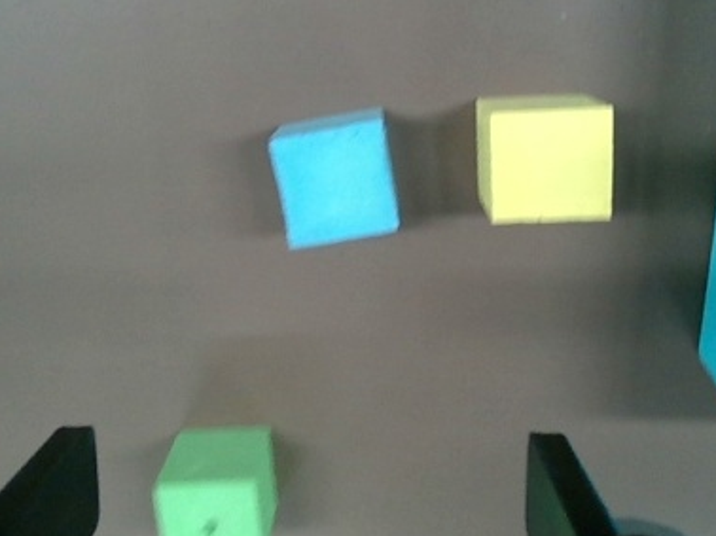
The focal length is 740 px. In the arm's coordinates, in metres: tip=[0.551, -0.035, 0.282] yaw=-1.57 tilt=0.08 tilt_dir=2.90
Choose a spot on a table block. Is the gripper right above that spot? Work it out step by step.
Table block: pixel (334, 173)
Going straight down, the gripper lands at: (351, 206)
Offset right in the image ~ -0.009 m
Offset up in the image ~ 0.018 m
Image right, in the arm's axes = (cos(yaw), sin(yaw)) = (cos(-1.57), sin(-1.57)) = (0.001, -1.000)
Image up, in the arm's axes = (-sin(yaw), cos(yaw)) = (1.000, 0.001)
Move = offset right * image right + offset up * image up = -0.009 * (0.001, -1.000) + 0.018 * (1.000, 0.001) = (0.018, 0.009) m
Goal = tip + move = (0.551, -0.035) + (0.018, 0.009) = (0.569, -0.026) m
Length of the move = sqrt(0.018**2 + 0.009**2) = 0.02012 m
Lined up (within 0.02 m)? 0.02012 >= 0.02, so no
